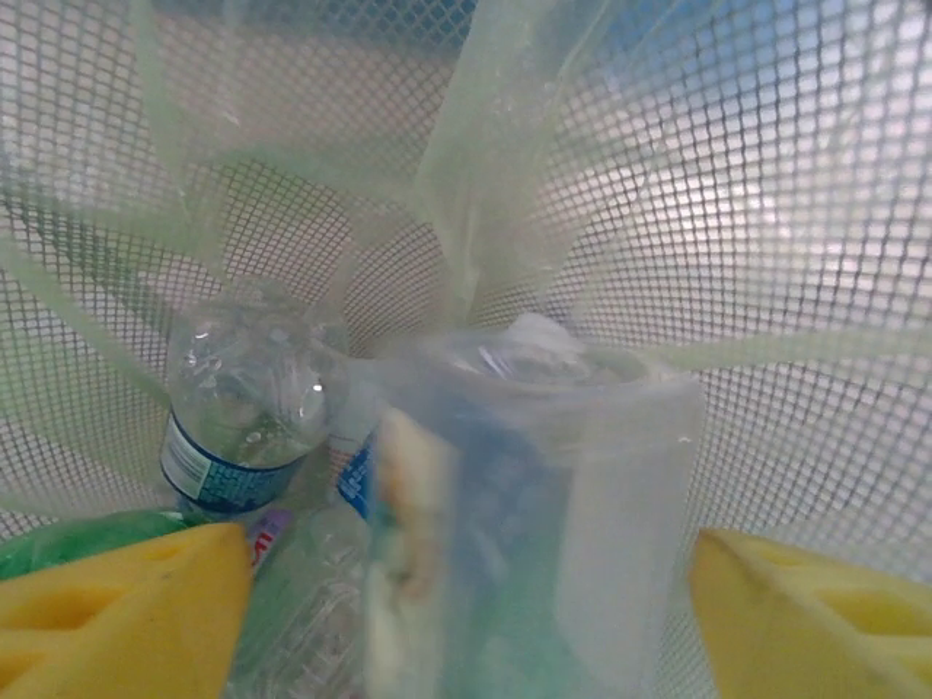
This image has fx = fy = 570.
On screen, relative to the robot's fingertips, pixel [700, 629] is lower.
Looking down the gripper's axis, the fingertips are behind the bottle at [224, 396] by 9 cm.
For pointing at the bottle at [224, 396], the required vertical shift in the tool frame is down.
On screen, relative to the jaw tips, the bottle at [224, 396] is higher.
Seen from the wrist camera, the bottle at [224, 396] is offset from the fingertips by 8 cm left.
